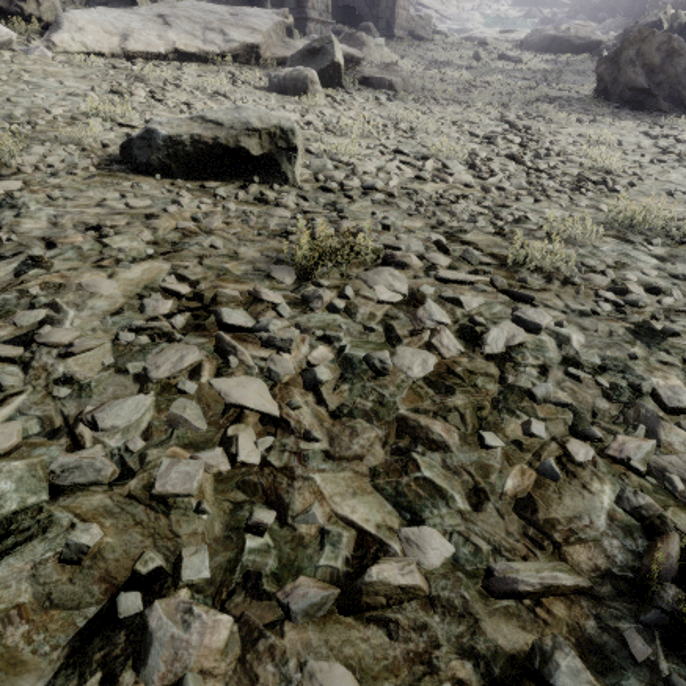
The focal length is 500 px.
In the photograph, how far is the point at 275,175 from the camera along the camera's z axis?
11.3 ft

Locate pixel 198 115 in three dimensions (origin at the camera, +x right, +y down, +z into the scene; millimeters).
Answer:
(-972, -1537, 3284)

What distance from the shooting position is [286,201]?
3.00 metres

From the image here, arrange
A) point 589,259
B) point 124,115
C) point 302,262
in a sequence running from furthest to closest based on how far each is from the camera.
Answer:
point 124,115 → point 589,259 → point 302,262

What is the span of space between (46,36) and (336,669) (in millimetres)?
9420

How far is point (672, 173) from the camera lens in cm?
539

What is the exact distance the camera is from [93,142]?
384 cm

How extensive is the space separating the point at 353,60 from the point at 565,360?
40.5ft

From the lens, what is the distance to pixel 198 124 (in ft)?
10.7

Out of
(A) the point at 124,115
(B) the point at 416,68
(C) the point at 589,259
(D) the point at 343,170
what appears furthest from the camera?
(B) the point at 416,68

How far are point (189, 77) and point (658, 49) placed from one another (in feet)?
34.6

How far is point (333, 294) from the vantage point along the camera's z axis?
208 cm

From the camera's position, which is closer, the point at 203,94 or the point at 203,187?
the point at 203,187

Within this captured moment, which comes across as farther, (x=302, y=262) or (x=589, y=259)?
(x=589, y=259)

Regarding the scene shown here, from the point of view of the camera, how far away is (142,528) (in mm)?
1070

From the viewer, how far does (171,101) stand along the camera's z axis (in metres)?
5.76

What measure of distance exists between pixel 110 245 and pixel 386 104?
6956mm

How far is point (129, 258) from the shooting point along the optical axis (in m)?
2.19

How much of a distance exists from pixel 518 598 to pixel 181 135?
3.19 m

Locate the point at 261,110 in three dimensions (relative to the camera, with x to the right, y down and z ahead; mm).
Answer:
(-557, -1586, 3317)

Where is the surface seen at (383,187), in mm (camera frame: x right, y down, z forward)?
(304, -1176, 3695)

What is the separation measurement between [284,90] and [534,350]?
7038mm

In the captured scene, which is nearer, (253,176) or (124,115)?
(253,176)
